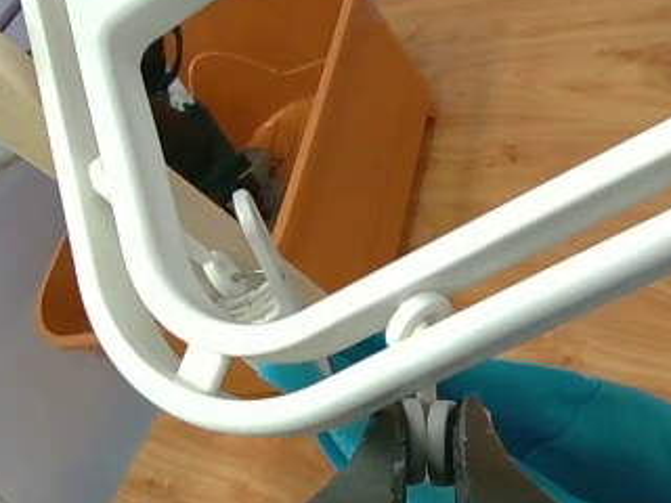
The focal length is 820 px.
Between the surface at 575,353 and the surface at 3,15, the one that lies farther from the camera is the surface at 3,15.
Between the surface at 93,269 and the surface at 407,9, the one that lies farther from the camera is the surface at 407,9.
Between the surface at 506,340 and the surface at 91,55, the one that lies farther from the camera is the surface at 91,55.
